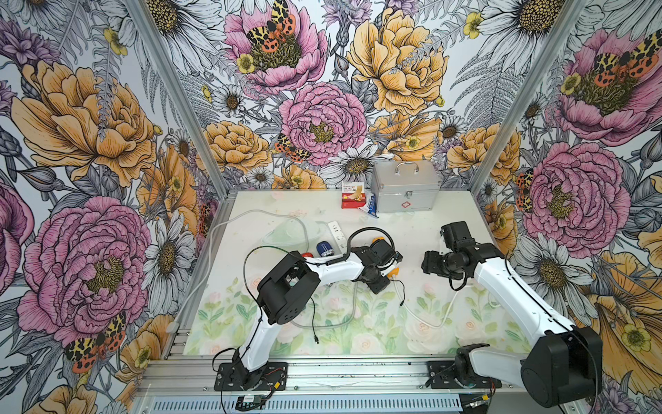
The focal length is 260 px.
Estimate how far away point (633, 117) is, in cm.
59.8
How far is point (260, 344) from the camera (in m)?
0.589
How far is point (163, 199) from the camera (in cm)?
84.5
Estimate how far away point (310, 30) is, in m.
0.784
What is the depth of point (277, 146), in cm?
109.5
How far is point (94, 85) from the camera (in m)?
0.607
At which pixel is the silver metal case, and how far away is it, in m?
(410, 185), 1.049 m
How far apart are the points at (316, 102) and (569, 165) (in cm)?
81.8
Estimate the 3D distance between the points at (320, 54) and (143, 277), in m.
0.861
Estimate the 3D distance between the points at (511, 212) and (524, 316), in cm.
66.9
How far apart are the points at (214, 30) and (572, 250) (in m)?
1.229
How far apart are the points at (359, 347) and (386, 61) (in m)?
0.910
